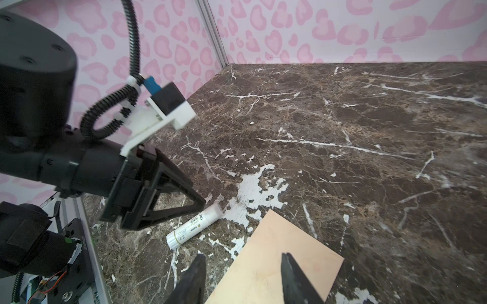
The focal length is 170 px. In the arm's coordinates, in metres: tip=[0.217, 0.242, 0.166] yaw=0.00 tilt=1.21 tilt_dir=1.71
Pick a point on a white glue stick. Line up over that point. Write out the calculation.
White glue stick: pixel (212, 213)
Going straight down, the gripper lands at: (285, 284)
Error right in the image ≈ -0.104 m
Error up in the image ≈ 0.093 m
Image right, in the arm's axes = (cos(yaw), sin(yaw)) = (cos(0.00), sin(0.00)) = (1.000, 0.000)
Image up, in the arm's axes = (-sin(yaw), cos(yaw)) = (0.000, 1.000)
Move = error right × image right + error up × image up = -0.104 × (1.000, 0.000) + 0.093 × (0.000, 1.000) = (-0.104, 0.093) m
New position = tip + move = (0.217, 0.242) + (-0.104, 0.093) = (0.113, 0.335) m
Length of the move = √((-0.104)² + 0.093²) = 0.140 m
Lined up already (within 0.02 m)? 0.140 ≥ 0.02, so no
